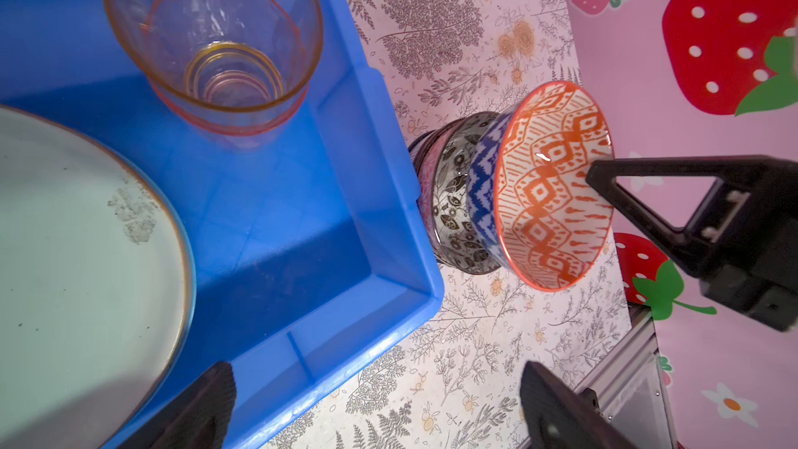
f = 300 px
Question: To centre the orange-patterned bowl seen at <553, 215> in view, should the wrist camera pan left or right?
Answer: right

Question: If a curtain were drawn across the photo starting from the right edge, would the white plate seen at <80, 269> be hidden before the centre is?
Answer: no

